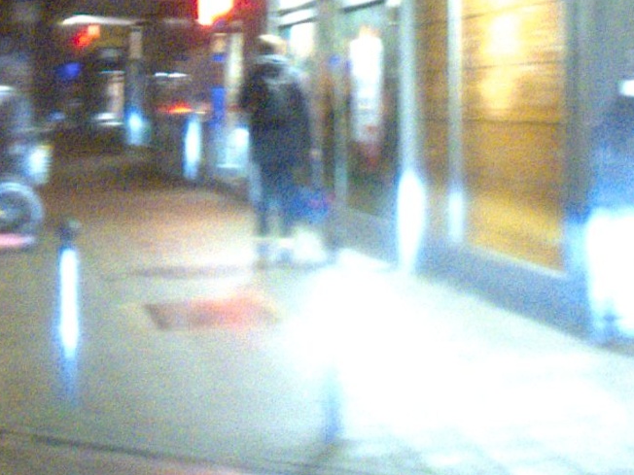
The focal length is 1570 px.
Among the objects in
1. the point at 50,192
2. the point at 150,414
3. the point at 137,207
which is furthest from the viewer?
the point at 137,207

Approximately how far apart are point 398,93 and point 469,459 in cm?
680

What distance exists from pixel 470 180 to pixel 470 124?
401 mm

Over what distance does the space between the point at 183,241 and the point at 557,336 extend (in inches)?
332

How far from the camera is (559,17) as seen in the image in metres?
9.84

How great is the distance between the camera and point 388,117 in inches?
564

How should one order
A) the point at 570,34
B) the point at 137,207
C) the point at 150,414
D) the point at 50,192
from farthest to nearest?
the point at 137,207, the point at 50,192, the point at 570,34, the point at 150,414

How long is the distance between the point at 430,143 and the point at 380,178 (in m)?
1.62

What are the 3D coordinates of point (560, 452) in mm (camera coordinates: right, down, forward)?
(1076, 900, 7078)

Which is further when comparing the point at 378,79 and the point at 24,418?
the point at 378,79

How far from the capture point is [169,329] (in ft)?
34.9

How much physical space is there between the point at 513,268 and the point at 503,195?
544mm

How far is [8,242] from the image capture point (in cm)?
1638

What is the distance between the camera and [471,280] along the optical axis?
1187 cm

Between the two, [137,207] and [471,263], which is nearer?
[471,263]

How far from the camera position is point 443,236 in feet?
41.6

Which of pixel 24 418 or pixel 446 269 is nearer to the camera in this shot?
pixel 24 418

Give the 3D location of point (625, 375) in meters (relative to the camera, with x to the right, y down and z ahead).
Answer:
(1.70, 0.72, 8.79)

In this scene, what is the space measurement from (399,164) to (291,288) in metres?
1.55

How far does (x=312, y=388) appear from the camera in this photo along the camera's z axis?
8.38 metres

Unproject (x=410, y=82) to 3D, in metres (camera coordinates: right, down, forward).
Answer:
(0.78, -1.24, 13.05)

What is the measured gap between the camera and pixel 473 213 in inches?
464

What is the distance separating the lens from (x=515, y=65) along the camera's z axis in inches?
423
